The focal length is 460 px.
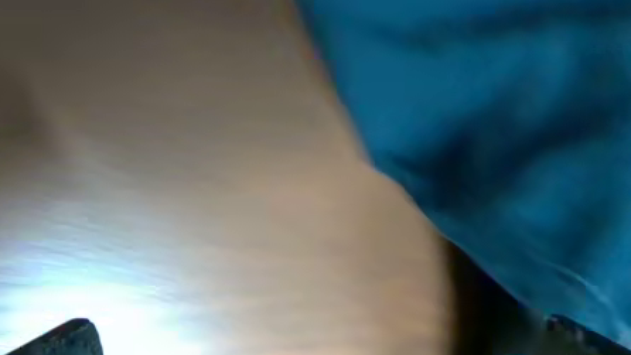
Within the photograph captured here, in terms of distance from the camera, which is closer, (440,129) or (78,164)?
(78,164)

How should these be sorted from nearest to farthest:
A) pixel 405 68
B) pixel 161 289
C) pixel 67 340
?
1. pixel 67 340
2. pixel 161 289
3. pixel 405 68

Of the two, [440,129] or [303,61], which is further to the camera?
[440,129]

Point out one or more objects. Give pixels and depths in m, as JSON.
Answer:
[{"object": "navy fabric", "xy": [569, 108], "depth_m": 0.250}]

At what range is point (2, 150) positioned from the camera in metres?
0.132

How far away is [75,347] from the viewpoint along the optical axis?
86mm

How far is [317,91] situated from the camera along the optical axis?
18.7cm

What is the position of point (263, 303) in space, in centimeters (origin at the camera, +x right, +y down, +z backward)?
(-2.1, 5.1, -18.5)

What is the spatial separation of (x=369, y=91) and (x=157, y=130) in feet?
0.303

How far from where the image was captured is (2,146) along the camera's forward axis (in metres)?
0.132

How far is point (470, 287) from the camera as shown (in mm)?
255

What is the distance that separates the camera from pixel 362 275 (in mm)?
211

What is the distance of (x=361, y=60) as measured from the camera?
7.73 inches

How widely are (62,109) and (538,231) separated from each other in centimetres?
22.9

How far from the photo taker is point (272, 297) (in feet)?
0.613

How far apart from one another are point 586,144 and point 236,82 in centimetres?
19.9

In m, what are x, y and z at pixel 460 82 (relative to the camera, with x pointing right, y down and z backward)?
(0.070, -0.046, -0.223)
